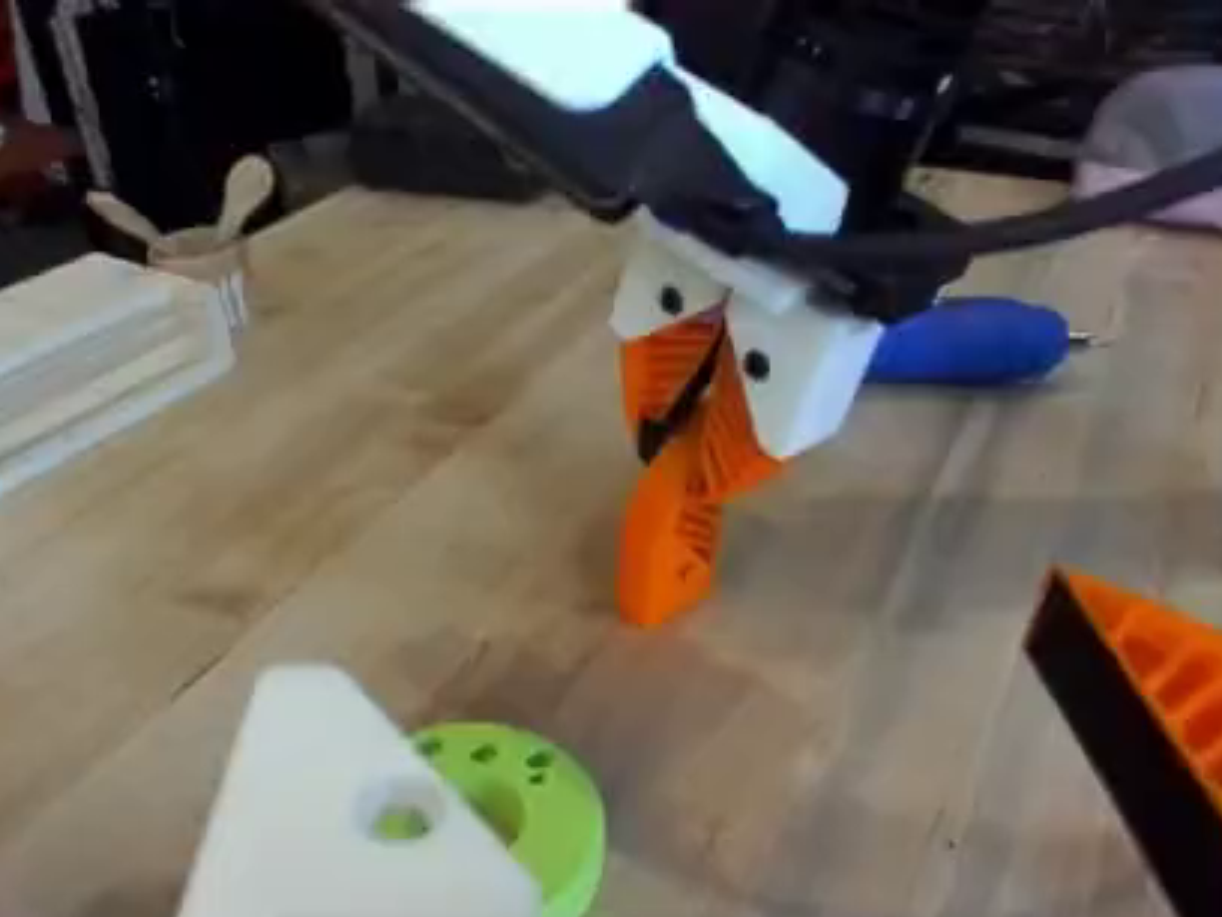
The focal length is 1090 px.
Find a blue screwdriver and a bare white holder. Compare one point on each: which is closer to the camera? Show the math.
Blue screwdriver: at (962, 340), depth ≈ 58.7 cm
Bare white holder: at (333, 870), depth ≈ 10.4 cm
Compare the depths: 10.4 < 58.7
Closer to the camera: bare white holder
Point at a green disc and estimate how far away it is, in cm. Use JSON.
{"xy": [516, 810], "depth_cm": 36.2}
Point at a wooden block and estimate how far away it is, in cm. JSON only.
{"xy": [34, 379], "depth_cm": 58.5}
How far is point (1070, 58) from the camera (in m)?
1.648
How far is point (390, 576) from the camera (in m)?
0.494
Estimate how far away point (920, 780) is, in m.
0.383
